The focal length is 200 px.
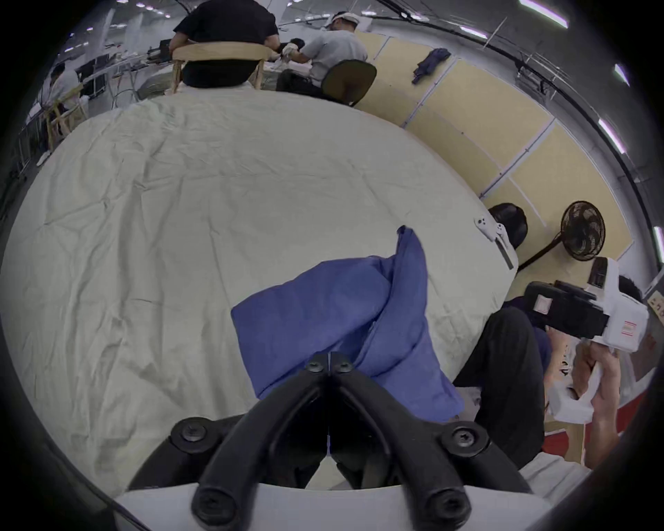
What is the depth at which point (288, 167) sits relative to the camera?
0.337m

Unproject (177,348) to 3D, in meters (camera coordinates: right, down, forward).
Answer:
(-0.150, 0.079, 0.141)

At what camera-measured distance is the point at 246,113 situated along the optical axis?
41.2 cm

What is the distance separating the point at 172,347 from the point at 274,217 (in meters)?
0.208

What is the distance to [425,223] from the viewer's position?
42.7cm

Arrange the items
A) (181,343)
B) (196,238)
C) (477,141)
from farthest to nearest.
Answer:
(477,141)
(196,238)
(181,343)

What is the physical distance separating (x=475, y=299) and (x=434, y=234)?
178 mm

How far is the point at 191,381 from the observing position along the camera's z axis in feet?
0.434

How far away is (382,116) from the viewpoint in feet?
5.366

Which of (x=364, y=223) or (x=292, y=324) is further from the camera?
(x=364, y=223)

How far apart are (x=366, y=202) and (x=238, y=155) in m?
0.267

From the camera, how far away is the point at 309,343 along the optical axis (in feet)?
0.497

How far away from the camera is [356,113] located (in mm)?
809

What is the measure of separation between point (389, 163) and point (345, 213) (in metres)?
0.354

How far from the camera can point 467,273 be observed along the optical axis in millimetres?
402

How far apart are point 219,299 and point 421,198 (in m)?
0.531

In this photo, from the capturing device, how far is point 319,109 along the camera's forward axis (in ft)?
2.066

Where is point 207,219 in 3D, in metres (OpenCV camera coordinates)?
(-0.164, -0.062, 0.221)

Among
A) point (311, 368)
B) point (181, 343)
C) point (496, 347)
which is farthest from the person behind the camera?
point (496, 347)

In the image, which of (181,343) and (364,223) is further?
(364,223)

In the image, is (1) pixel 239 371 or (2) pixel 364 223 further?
(2) pixel 364 223

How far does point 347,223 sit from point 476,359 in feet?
1.217

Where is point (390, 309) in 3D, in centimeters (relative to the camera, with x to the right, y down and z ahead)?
(5.0, 3.7, 16.2)
